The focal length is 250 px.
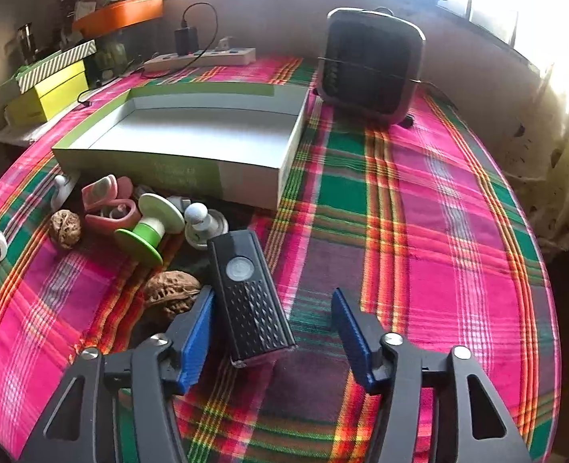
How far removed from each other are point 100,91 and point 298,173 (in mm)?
518

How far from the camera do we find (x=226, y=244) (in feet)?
0.393

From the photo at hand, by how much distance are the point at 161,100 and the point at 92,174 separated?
0.468 feet

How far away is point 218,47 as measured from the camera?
1.313ft

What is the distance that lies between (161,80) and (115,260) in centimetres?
39.6

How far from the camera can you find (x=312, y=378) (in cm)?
10.1

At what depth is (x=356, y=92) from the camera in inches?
9.29

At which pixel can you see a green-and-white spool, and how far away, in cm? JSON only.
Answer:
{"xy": [153, 227], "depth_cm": 12.2}

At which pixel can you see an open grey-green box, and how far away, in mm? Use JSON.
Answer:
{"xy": [199, 136], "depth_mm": 214}

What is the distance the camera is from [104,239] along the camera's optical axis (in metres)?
0.140

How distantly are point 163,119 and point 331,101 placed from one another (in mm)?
197

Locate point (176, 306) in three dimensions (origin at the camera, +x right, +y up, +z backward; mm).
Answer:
(-48, -33, -99)

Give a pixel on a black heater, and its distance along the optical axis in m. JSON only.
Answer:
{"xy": [371, 66], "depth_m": 0.207}

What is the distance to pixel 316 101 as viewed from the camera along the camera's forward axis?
0.924ft

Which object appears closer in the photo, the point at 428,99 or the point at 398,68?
the point at 398,68

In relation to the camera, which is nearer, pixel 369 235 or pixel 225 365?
pixel 225 365

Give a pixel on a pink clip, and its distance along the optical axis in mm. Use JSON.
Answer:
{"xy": [116, 205], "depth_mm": 140}

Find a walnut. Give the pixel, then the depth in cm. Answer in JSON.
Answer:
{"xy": [171, 291], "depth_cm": 10.0}

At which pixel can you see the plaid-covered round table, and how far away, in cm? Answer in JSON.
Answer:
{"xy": [456, 241], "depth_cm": 15.6}

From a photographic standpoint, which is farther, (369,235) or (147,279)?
(369,235)

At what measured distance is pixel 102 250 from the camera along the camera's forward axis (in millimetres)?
134

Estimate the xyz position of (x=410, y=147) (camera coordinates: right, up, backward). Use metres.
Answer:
(0.135, 0.088, -0.227)

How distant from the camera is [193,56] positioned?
391mm
